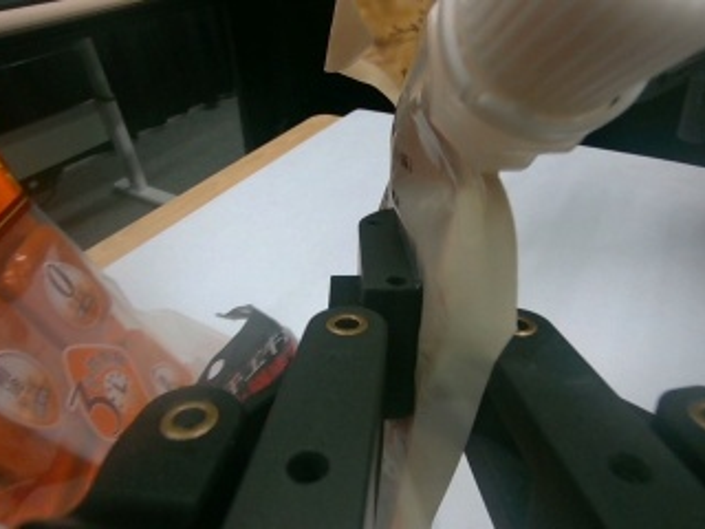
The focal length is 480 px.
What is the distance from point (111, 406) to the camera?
22.3cm

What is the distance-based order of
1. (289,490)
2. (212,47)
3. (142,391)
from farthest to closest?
(212,47) > (142,391) > (289,490)

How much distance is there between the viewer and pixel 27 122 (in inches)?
68.25

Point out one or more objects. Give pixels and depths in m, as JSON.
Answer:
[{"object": "pouch", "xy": [465, 274], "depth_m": 0.072}]

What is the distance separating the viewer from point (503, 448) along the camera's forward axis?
0.073 meters

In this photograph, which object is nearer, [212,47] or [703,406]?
[703,406]

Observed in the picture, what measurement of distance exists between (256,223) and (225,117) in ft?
7.606

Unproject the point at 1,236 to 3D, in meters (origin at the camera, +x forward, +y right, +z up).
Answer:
(0.216, -0.155, 0.012)

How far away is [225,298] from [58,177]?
215.8cm

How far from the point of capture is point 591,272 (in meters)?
0.407

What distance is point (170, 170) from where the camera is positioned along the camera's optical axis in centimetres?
213.8

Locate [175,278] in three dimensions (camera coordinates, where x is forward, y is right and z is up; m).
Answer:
(0.440, -0.161, -0.013)

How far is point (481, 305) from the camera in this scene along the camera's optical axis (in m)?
0.073

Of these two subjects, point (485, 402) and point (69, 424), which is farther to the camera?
point (69, 424)

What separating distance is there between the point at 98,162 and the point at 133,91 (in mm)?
374

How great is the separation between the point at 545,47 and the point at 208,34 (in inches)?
110.66

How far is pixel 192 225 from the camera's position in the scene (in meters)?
0.511

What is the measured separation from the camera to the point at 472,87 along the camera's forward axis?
0.213ft
